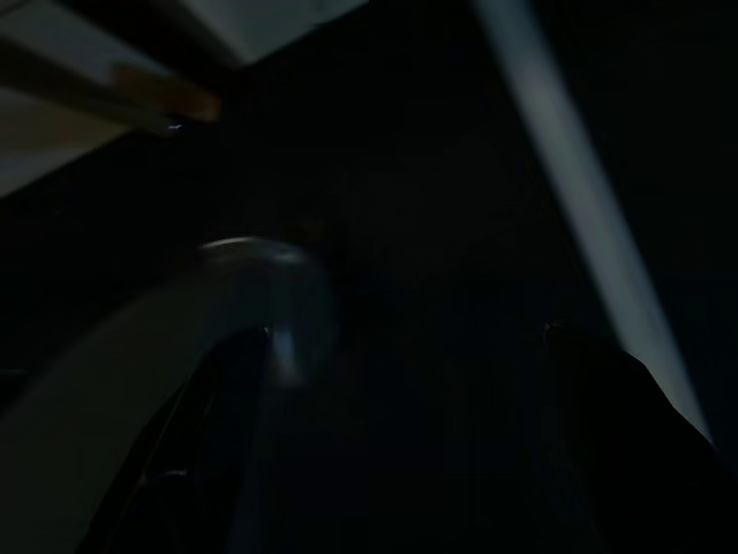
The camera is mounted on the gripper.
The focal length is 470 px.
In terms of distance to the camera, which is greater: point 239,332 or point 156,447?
I think point 239,332.
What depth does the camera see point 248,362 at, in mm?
Close to 94 mm.
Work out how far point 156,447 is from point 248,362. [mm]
27 mm or so.
